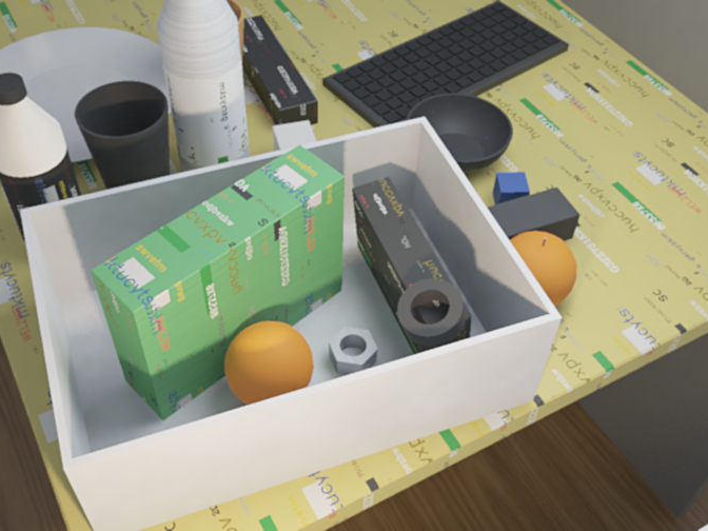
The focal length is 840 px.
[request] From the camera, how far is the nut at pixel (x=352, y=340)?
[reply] About 76.4 cm from the camera.
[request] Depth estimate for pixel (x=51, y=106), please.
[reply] 99.0 cm, roughly.
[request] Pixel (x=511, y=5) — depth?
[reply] 116.7 cm, roughly.
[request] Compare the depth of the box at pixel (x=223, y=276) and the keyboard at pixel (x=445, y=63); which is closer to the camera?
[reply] The box is nearer.
